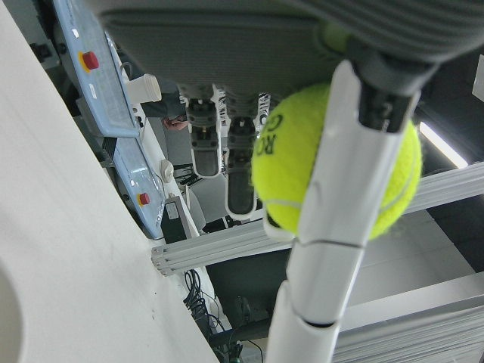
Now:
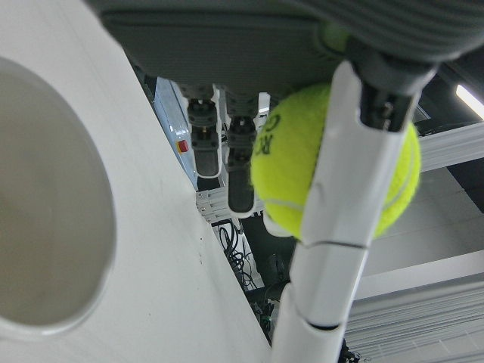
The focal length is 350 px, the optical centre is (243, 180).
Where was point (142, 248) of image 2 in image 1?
[84, 317]
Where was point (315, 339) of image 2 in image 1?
moved
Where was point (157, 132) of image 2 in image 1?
[110, 198]
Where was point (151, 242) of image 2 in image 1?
[95, 309]
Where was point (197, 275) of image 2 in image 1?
[148, 332]
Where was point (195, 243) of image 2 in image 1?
[148, 299]
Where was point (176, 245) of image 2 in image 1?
[124, 306]
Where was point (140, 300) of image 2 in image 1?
out of view
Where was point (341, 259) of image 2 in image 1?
moved
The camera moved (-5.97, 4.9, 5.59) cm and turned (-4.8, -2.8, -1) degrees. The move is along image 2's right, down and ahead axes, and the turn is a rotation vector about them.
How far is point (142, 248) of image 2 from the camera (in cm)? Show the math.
In image 1: (84, 317)
Lens distortion: small
With the camera's turn undone = (84, 317) rotated by (4.8, 2.8, 1) degrees = (106, 279)
Disparity in x = 106 − 142 = -36 px
Pixels from centre = 106 − 243 = -137 px
Depth = (focal length × move right − pixels from centre × move ahead) ÷ disparity = (350 × (-5.97) − (-137) × 5.59) ÷ (-36) = (-2089.5 − (-765.83)) ÷ (-36) = -1323.67 ÷ (-36) = 36.8 cm
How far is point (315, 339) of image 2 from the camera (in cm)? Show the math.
In image 1: it moved, so can't triangulate
Depth by eye ≈ 8.7 cm
